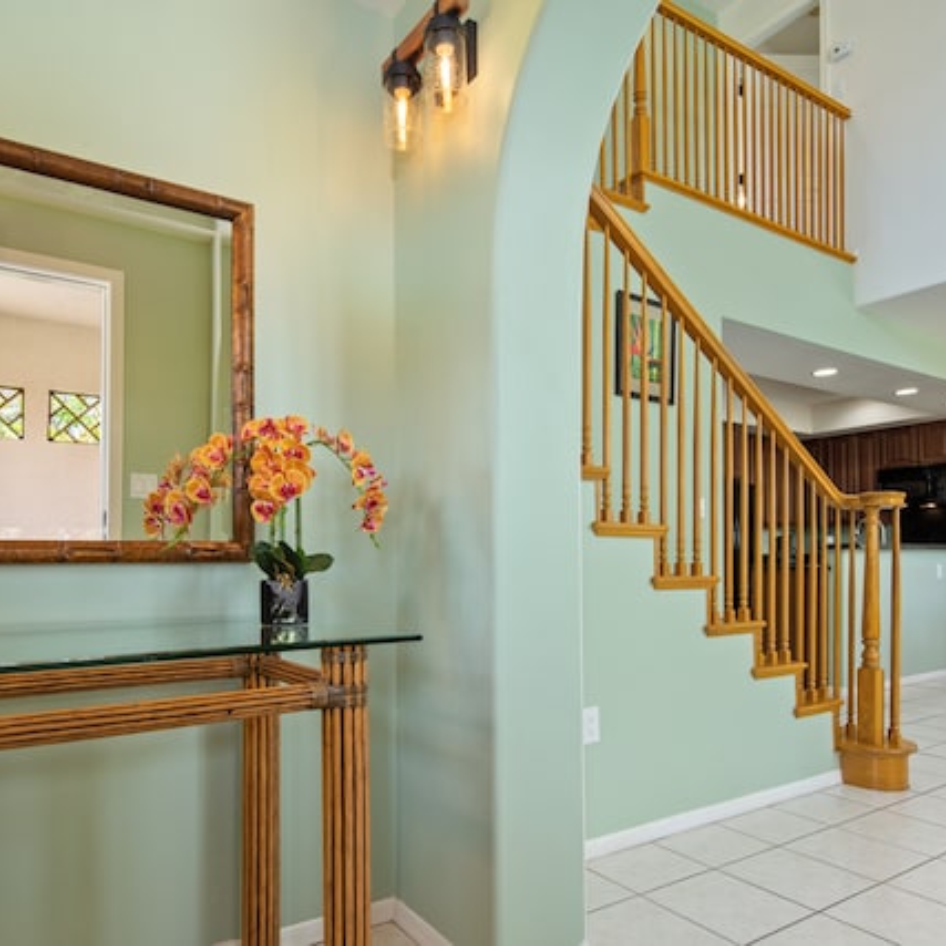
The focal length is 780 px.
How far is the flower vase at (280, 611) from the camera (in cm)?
181.9
